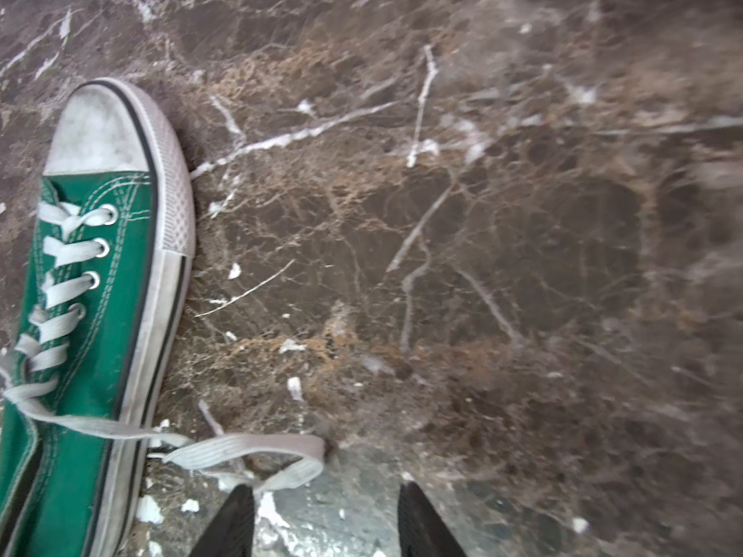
Suppose the image is mirrored top-to-bottom; is the scuffed white toe cap located at (96,143) then positioned higher in it than the sneaker?
(A) yes (B) no
Answer: B
After turning the picture upside down, would the sneaker end up nearer the top edge than the scuffed white toe cap located at (96,143)?
(A) yes (B) no
Answer: A
